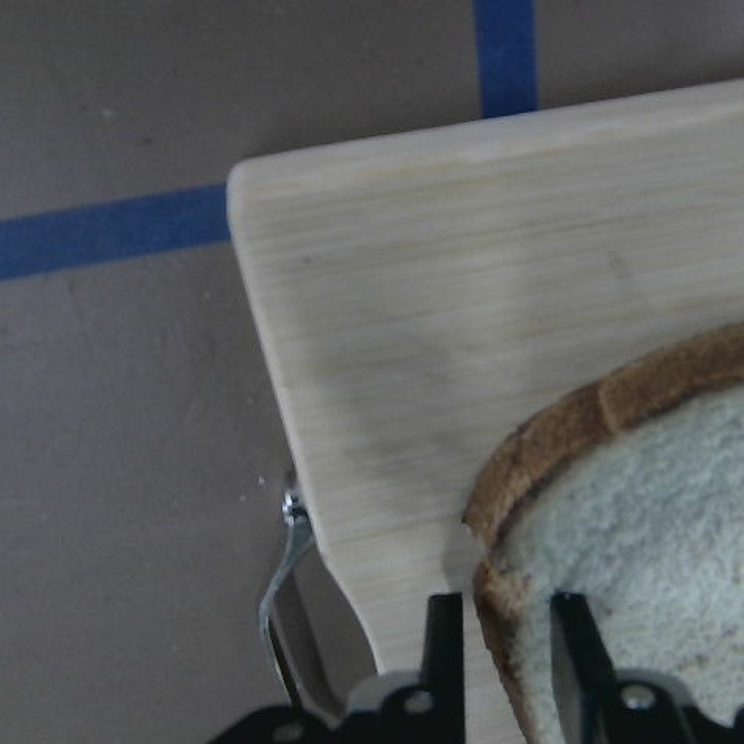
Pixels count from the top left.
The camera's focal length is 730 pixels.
**Question:** Is the bread seen at (732, 517) on the left or right of the gripper as seen in the photo?
**Answer:** right

**Question:** How far is the bread seen at (732, 517) displaced vertically from the end effector's aim, in the end effector frame in cm? Digits only. Use signs: + is down.
**Answer:** -3.2

